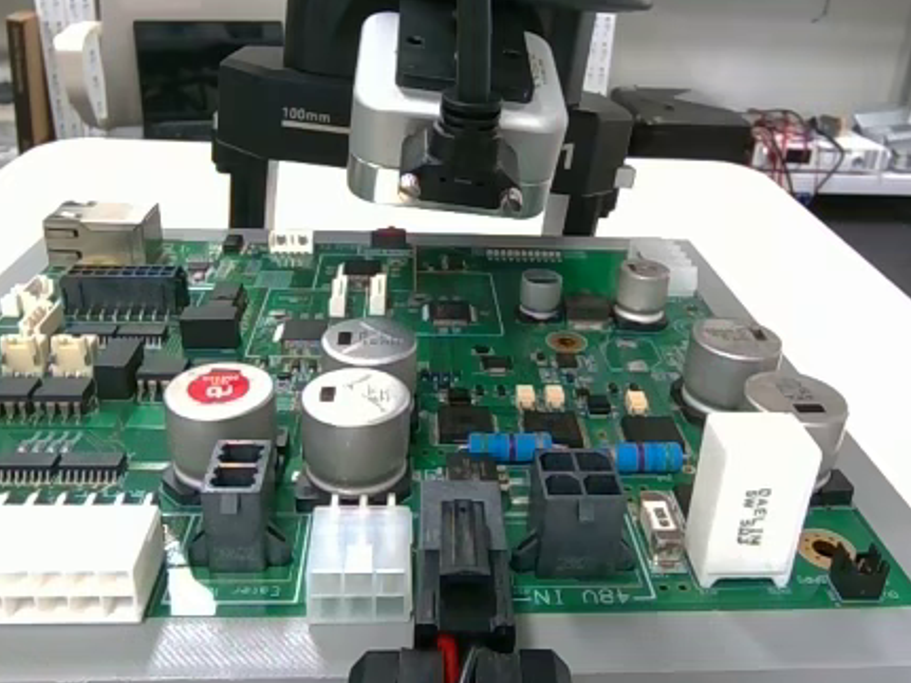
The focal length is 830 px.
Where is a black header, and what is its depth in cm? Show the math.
Location: (580, 512)
Endpoints: (573, 577), (579, 451)
Size in the image = sqrt((579 - 573)**2 + (577 - 451)**2) = 126 px
Actual size ~ 1.9 cm
Depth = focal length * actual size / size in the image = 830 * 1.9 / 126 = 12.5 cm
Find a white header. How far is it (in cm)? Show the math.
Location: (362, 559)
Endpoints: (359, 504), (359, 622)
Size in the image = 622 - 504 = 118 px
Actual size ~ 1.6 cm
Depth = focal length * actual size / size in the image = 830 * 1.6 / 118 = 11.3 cm
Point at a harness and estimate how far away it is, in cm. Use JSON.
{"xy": [461, 607], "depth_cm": 10.6}
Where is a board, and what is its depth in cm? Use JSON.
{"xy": [508, 368], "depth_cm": 17.5}
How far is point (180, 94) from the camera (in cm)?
175.3
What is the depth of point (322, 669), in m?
0.107
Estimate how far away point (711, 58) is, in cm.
269.2
